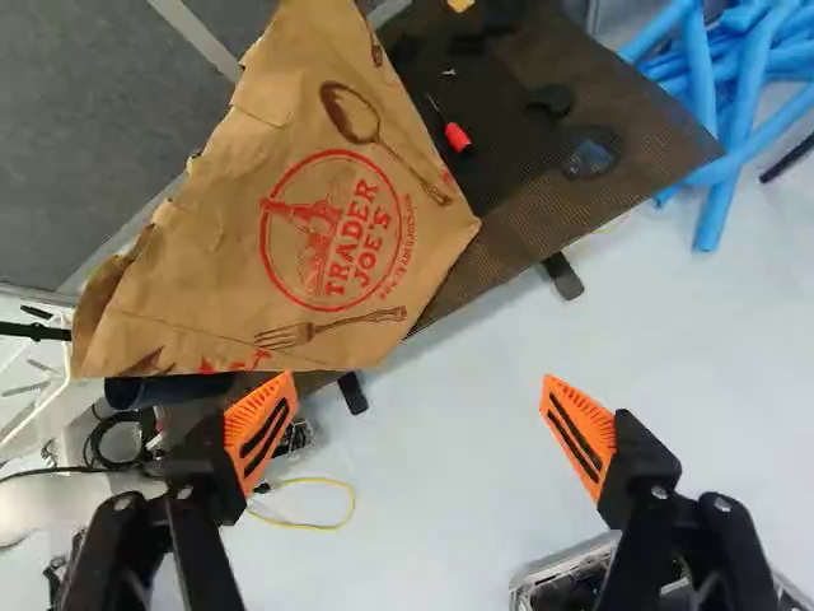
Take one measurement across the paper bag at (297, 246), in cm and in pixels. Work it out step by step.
Physical size ≈ 32.1 cm
Edge pixels: (188, 171), (413, 325)
Size in the image = √((413 - 188)² + (325 - 171)²) = 273 px
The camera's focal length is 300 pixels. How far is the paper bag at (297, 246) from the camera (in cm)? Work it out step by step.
Distance from the camera = focal length · physical size / size in the image = 300 · 32.1 / 273 = 35.3 cm
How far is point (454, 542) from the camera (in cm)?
101.3
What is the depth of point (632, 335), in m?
0.94
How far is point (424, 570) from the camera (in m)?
1.03
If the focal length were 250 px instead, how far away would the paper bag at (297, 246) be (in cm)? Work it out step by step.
Distance from the camera = focal length · physical size / size in the image = 250 · 32.1 / 273 = 29.4 cm
